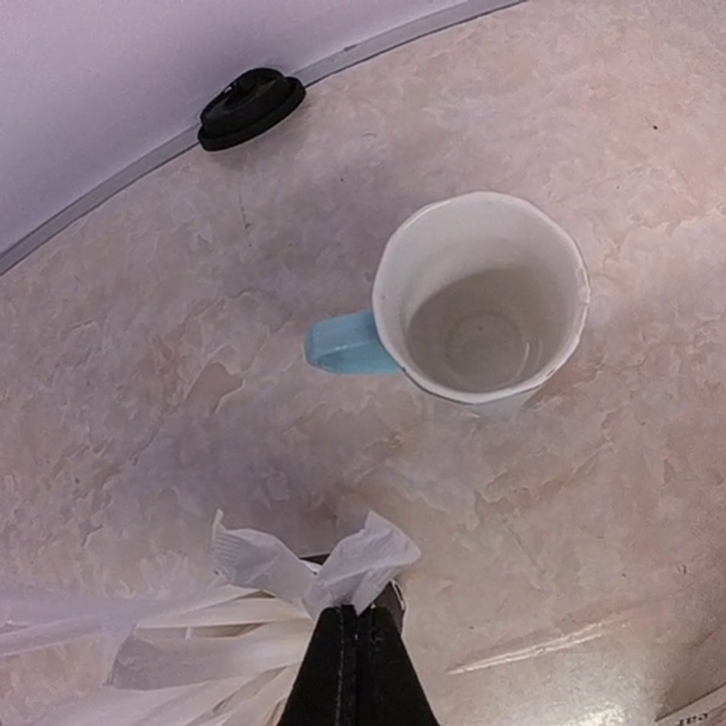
### Which of the light blue mug seen at x=483, y=294 and the black lid is the camera farther from?
the black lid

### How wide does the light blue mug seen at x=483, y=294 measure?
around 8.0 cm

